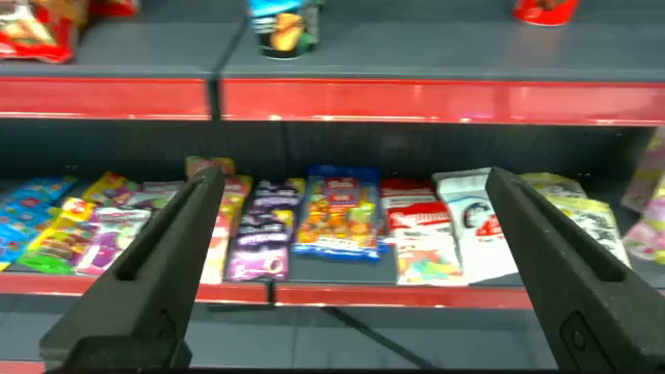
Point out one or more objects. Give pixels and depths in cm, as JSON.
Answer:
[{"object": "snack bags", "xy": [333, 212], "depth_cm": 68.7}]

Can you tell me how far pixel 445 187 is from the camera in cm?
69.7

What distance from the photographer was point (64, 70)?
34.3cm

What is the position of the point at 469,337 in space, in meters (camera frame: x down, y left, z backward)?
(0.397, -0.388, -0.946)

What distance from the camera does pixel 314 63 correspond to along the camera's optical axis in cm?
33.7

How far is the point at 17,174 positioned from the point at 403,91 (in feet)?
3.27

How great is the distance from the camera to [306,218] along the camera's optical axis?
67.9cm

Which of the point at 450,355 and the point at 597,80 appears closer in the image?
the point at 597,80

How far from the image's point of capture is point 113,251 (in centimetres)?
65.8

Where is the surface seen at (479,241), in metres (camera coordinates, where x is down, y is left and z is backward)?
(0.088, -0.282, -0.641)

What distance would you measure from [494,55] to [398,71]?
110 mm

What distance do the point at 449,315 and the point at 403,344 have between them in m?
0.16

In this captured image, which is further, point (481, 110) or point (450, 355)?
point (450, 355)

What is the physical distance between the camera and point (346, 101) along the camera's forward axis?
32.6cm

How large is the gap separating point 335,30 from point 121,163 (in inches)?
26.33

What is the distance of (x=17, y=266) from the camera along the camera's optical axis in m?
0.70

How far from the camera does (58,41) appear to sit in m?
0.36

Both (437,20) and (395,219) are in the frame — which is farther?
(395,219)
